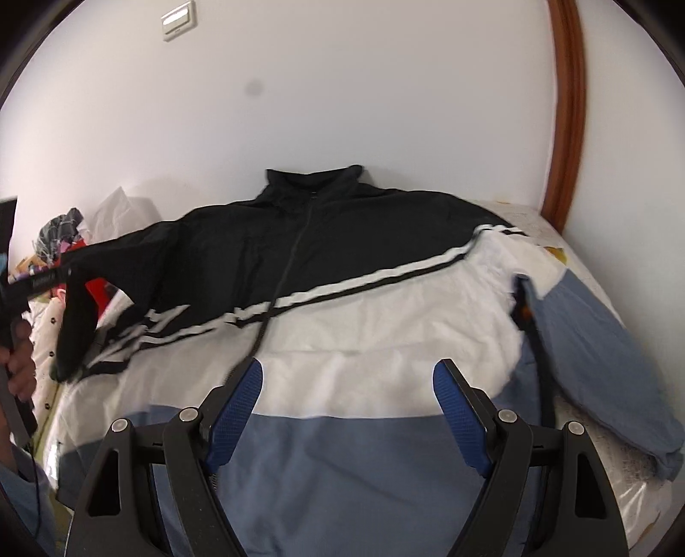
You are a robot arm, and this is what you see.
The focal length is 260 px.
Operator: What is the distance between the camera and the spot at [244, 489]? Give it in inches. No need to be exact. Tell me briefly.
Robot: In camera coordinates, the spot at [244, 489] has a depth of 6 inches.
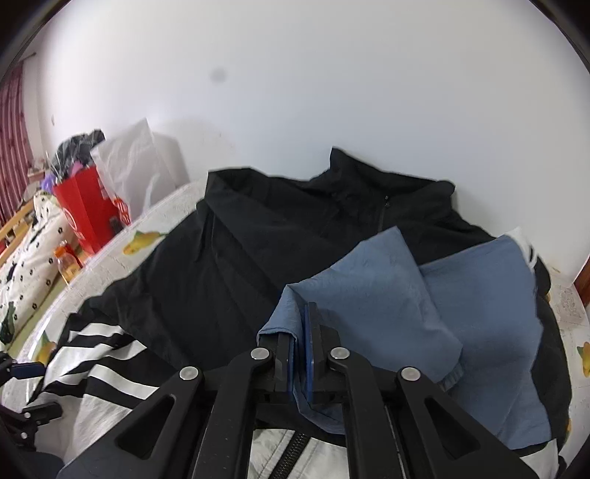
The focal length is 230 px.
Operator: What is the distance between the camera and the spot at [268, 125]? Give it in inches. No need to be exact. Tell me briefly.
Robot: In camera coordinates, the spot at [268, 125] has a depth of 14 inches.
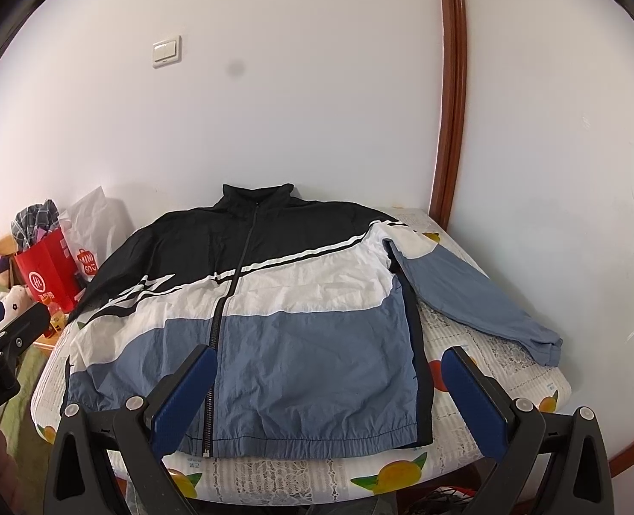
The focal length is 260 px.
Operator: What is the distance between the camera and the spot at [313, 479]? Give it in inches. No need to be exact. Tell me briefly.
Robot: In camera coordinates, the spot at [313, 479] has a depth of 8 inches.
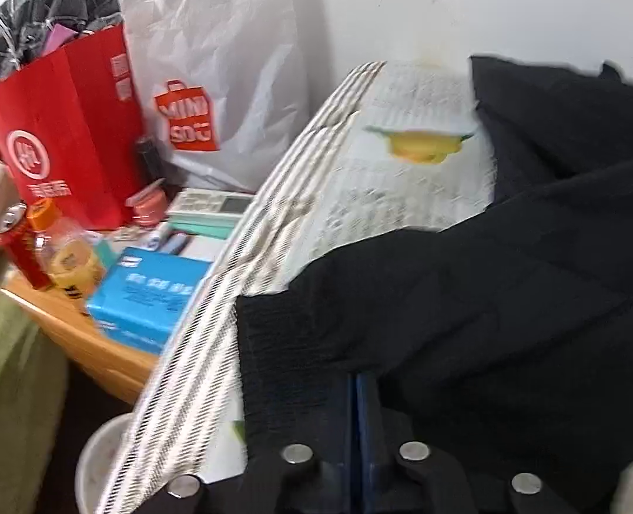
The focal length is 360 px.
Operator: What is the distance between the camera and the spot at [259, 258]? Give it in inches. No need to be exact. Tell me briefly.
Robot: In camera coordinates, the spot at [259, 258] has a depth of 7 inches.
